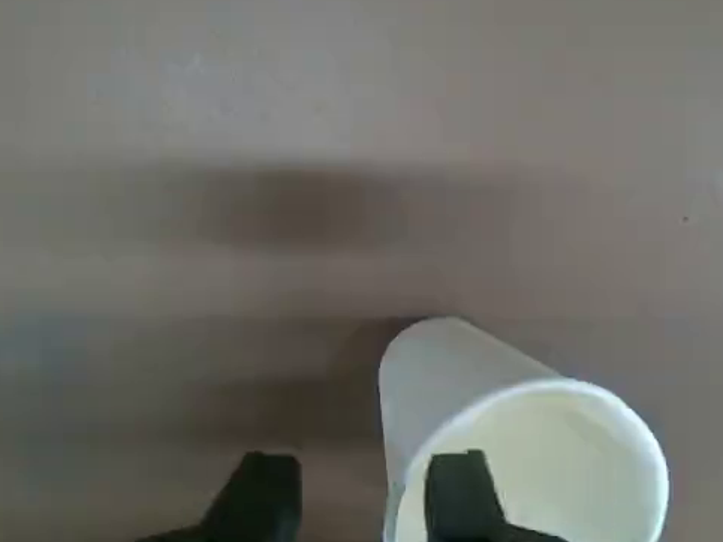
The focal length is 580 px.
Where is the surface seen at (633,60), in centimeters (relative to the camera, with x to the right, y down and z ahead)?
(11.3, -8.7, 23.4)

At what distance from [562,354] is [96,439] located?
20.0 centimetres

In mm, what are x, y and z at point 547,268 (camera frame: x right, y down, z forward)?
(80, -1, 245)

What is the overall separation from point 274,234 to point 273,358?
0.168ft

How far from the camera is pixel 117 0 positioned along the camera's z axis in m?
0.21

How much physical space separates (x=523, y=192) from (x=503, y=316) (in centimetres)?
5.4

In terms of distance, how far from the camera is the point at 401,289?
24.0 centimetres

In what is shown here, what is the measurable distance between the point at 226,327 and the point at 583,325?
6.05 inches

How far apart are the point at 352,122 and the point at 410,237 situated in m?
0.05

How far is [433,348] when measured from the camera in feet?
0.67

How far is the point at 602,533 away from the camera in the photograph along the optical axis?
0.16m

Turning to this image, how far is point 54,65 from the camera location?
0.21 meters

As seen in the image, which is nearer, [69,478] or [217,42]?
[217,42]

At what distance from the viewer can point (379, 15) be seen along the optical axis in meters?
0.22

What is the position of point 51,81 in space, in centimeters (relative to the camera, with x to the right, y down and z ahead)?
(-10.9, -6.7, 21.4)

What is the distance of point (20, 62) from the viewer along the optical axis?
212 mm

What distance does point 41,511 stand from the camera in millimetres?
240

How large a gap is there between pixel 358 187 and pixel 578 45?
4.17 inches

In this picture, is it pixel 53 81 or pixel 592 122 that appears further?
pixel 592 122

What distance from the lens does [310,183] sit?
229 mm
